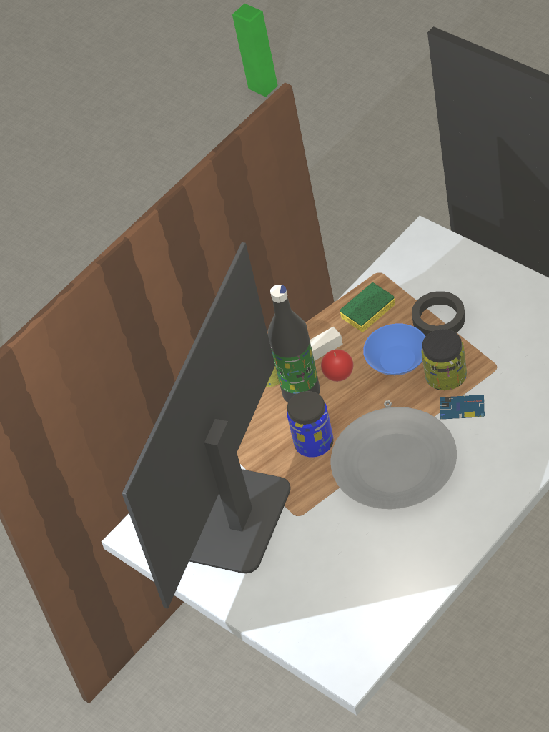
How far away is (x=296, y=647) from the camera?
3.416 meters

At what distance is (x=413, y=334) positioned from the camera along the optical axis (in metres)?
3.800

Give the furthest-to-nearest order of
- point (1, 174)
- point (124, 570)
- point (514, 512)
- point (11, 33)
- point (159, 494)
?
point (11, 33), point (1, 174), point (124, 570), point (514, 512), point (159, 494)

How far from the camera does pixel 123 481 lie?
165.57 inches

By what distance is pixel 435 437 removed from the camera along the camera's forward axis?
364.7 cm

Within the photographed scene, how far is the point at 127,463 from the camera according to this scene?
418.8 centimetres

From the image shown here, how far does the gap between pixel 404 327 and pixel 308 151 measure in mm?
1854

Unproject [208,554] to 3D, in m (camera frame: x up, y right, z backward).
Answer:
(-0.350, -0.123, -3.559)

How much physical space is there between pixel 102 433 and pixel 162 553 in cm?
81.2

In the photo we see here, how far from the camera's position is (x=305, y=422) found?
3.593 m

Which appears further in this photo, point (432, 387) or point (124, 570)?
point (124, 570)

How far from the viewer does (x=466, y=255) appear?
394.7 cm

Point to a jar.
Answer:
(444, 359)

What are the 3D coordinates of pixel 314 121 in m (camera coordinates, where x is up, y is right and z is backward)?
(0.722, 0.119, -5.648)

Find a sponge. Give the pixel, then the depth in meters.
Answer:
[367, 307], 3.863 meters

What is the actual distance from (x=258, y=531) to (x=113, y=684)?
1.110 metres

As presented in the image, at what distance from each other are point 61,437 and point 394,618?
89.5cm

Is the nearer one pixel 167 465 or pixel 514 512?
pixel 167 465

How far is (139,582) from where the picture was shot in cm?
444.4
